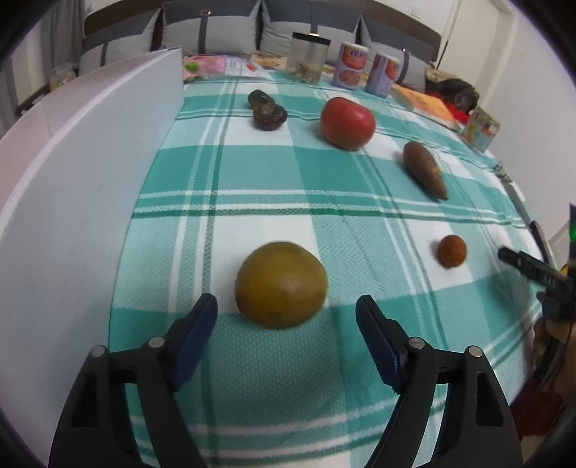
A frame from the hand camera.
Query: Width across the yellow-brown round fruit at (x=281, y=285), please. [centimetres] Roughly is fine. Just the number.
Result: 5
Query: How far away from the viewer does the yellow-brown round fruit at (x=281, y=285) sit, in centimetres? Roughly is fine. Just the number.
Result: 10
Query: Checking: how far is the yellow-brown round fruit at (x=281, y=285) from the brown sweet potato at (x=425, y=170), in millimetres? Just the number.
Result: 226
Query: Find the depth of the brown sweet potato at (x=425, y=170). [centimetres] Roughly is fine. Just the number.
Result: 22
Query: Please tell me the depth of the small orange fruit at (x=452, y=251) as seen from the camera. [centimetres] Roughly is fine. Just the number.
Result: 16
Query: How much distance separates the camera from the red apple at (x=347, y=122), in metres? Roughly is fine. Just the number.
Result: 0.21
